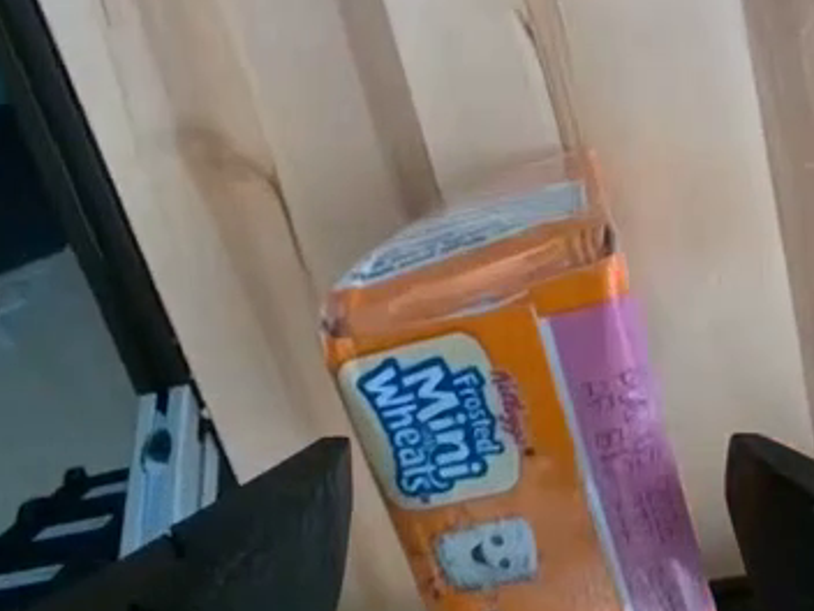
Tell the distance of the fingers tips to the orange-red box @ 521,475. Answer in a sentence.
The orange-red box @ 521,475 sits 0.5 inches from the gripper's fingertips.
